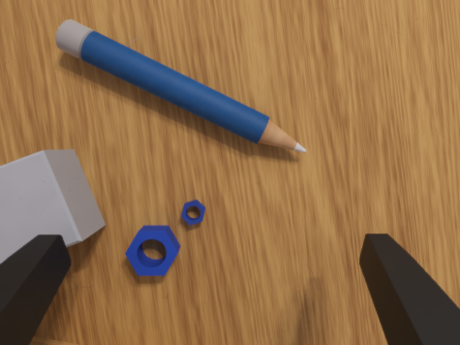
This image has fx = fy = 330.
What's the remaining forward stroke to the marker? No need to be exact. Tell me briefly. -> 5 centimeters from the fingertips.
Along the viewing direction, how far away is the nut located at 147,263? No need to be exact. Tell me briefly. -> Around 14 centimeters.
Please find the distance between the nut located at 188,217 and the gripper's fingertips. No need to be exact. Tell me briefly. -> About 3 centimeters from the nut located at 188,217.
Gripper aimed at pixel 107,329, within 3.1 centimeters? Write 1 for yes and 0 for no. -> 0
